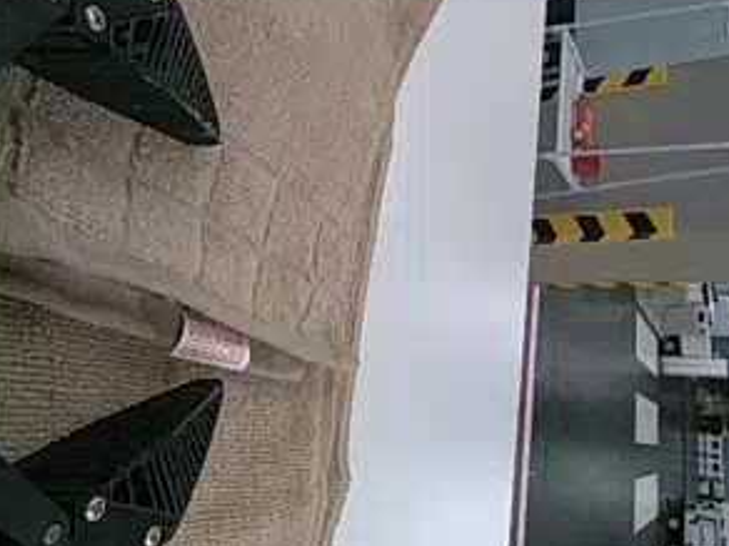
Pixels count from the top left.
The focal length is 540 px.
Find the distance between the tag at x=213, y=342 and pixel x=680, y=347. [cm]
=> 929.6
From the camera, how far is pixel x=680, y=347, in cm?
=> 795.9
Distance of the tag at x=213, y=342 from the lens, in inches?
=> 7.7
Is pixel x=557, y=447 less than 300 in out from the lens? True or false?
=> true
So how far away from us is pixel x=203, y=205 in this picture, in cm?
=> 20.4
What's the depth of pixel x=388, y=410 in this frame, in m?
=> 0.314
